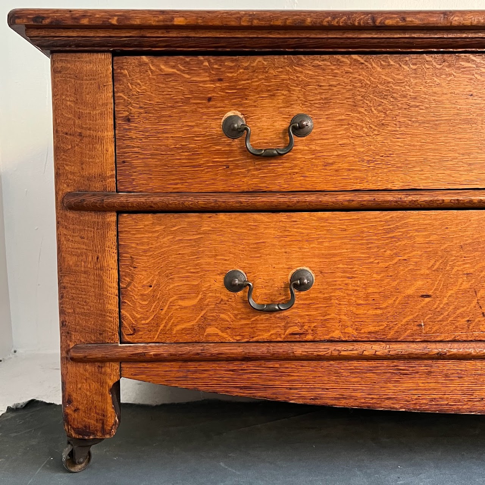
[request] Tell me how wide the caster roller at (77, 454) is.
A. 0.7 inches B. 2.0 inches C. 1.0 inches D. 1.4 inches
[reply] D. 1.4 inches
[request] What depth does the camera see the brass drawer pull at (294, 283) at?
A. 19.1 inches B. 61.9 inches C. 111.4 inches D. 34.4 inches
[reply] D. 34.4 inches
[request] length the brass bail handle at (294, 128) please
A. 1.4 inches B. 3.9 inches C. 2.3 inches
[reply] B. 3.9 inches
